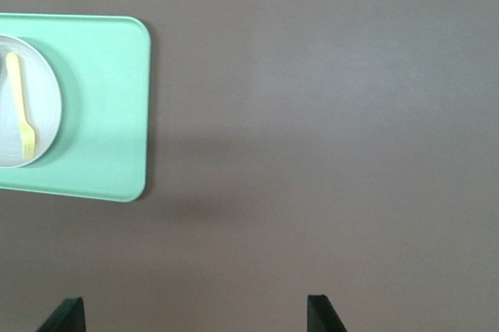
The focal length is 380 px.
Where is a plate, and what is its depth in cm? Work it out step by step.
Pixel: (0, 148)
Opposite edges: (1, 34), (1, 166)
Apparent span = 166 − 34 = 132 px
Real span ≈ 19.7 cm
Distance from the camera = focal length × real span ÷ apparent span = 380 × 19.7 ÷ 132 = 56.7 cm
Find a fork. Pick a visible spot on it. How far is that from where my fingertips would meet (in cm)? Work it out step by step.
Where the fingertips would meet: pixel (196, 302), depth ≈ 16.4 cm
Fork: pixel (28, 136), depth ≈ 56.9 cm
Forward = object depth − fingertip depth = 56.9 − 16.4 = 40.5 cm
Right of the fingertips ≈ -28.0 cm
Down from the fingertips ≈ -10.3 cm
Total distance = √(forward² + right² + down²) = √(40.5² + (-28.0)² + (-10.3)²) = 50.3 cm
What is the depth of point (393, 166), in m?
0.502
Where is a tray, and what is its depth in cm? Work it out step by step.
Pixel: (96, 55)
Opposite edges: (26, 190), (32, 14)
Apparent span = √((32 − 26)² + (190 − 14)²) = 176 px
Real span ≈ 26.7 cm
Distance from the camera = focal length × real span ÷ apparent span = 380 × 26.7 ÷ 176 = 57.6 cm
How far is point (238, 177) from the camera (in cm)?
54.0
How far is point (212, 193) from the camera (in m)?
0.549
